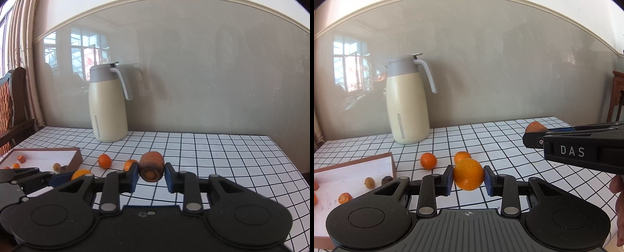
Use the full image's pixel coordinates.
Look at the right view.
- How far away does the orange mandarin at pixel (468, 173) sit from the point where this was shot?
- The orange mandarin at pixel (468, 173) appears at a camera distance of 5.3 in.
- please estimate depth for the carrot chunk at pixel (535, 127)
- Along the camera's viewing axis, the carrot chunk at pixel (535, 127) is 6.7 in out.
- Report the point-to-point distance between the cream thermos jug at pixel (407, 101) and the carrot chunk at pixel (535, 127).
- The real-world distance between the cream thermos jug at pixel (407, 101) and the carrot chunk at pixel (535, 127) is approximately 13.9 in.
- what depth is the cream thermos jug at pixel (407, 101) at
- From the look of it, the cream thermos jug at pixel (407, 101) is 15.3 in from the camera.
